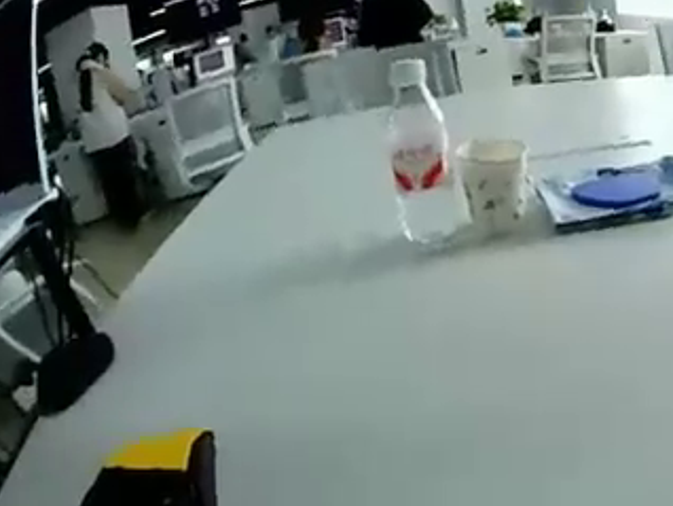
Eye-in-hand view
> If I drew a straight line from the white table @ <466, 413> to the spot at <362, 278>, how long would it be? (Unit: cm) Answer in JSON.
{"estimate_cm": 18.6}
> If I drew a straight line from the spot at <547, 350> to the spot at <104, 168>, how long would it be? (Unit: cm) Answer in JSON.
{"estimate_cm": 386.8}
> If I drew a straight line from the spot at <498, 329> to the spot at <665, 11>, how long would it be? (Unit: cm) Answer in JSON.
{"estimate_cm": 411.0}
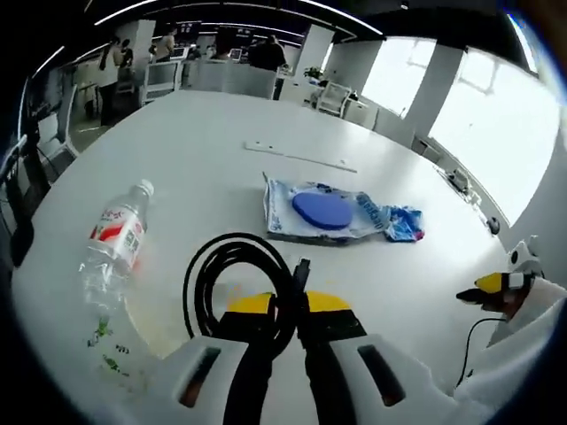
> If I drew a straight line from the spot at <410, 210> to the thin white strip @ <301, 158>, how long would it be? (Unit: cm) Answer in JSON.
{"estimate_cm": 28.0}
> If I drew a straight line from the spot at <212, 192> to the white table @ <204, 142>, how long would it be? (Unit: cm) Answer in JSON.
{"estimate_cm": 17.6}
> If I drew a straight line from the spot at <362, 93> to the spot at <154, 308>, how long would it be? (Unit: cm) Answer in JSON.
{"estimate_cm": 481.2}
